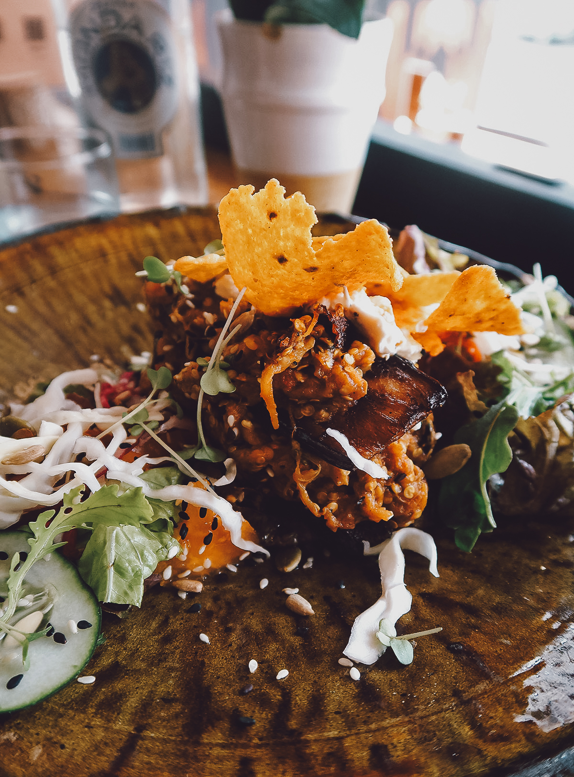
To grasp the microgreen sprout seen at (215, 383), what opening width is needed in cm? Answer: 1.2
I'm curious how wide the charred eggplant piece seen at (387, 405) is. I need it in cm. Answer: 2.5
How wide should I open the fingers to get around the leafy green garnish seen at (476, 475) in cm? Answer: 2.3
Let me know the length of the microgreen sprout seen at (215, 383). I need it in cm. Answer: 6.4
